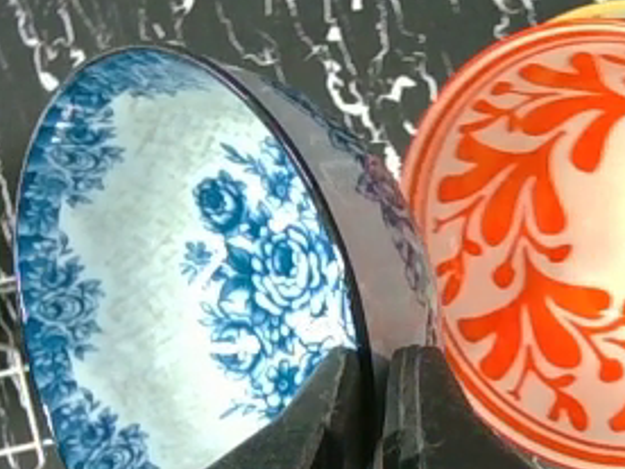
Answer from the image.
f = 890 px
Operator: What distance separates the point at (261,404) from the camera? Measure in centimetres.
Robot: 21.6
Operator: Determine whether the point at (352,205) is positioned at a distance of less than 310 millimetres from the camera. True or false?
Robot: true
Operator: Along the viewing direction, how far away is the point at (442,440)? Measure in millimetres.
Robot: 97
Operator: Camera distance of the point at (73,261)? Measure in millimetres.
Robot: 221
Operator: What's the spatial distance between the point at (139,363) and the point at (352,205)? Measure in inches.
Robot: 4.0
